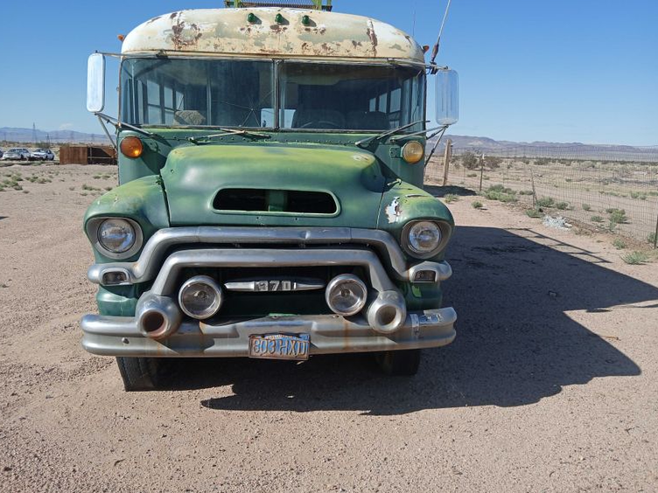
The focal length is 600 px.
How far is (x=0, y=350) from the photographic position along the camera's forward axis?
16.4ft

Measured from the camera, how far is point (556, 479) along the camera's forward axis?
328cm

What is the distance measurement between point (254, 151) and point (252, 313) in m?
1.13

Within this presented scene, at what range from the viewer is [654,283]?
8.17m

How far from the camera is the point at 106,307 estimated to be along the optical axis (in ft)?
11.8

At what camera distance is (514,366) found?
4.96m

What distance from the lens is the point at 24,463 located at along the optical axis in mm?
3285

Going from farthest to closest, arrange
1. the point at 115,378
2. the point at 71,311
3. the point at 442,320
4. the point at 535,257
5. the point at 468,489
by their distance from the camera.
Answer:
the point at 535,257
the point at 71,311
the point at 115,378
the point at 442,320
the point at 468,489

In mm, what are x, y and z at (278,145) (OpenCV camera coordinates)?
(-390, -783, 4633)

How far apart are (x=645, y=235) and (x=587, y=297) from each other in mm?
7131

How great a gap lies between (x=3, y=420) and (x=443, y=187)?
21.0 metres

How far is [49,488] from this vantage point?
10.1 ft

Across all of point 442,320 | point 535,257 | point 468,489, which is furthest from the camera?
point 535,257

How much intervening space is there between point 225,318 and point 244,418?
77cm

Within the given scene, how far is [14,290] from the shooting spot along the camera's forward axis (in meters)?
6.94

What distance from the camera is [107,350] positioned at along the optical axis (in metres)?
3.55

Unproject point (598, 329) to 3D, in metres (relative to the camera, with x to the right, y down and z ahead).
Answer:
(2.73, 0.84, 6.06)

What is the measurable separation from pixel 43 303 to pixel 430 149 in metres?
4.40

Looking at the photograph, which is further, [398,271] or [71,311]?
[71,311]

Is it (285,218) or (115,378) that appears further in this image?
(115,378)

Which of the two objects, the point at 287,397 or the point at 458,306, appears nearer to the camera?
the point at 287,397

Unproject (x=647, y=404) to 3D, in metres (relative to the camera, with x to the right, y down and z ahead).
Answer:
(2.27, 1.13, 4.28)

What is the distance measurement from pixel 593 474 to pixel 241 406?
7.31 ft
